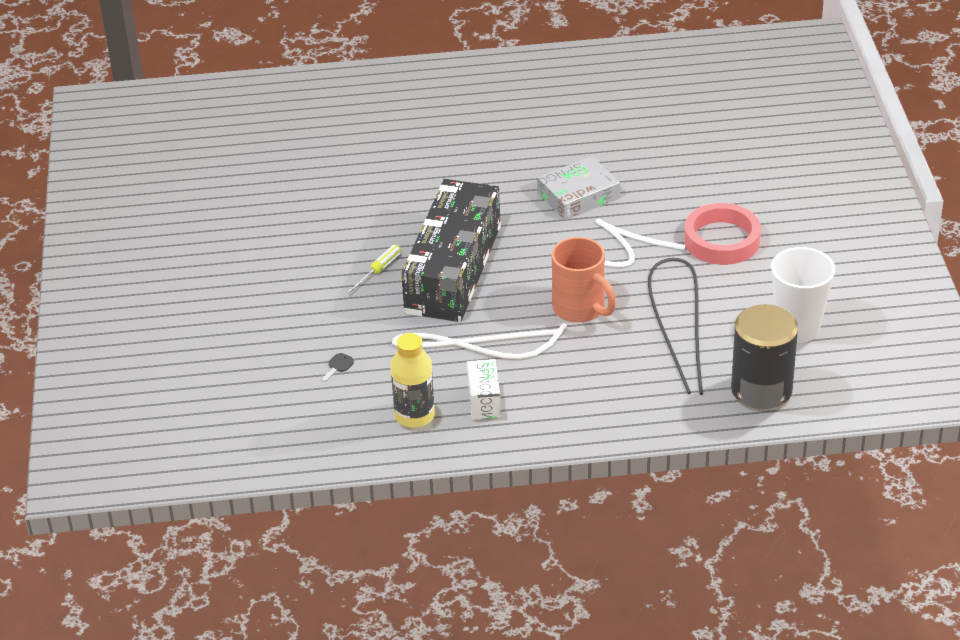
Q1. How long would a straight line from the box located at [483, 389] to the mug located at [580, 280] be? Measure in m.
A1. 0.20 metres

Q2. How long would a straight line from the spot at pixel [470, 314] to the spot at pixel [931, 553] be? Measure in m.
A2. 1.15 metres

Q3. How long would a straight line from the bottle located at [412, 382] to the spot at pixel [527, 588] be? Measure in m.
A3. 1.03 metres

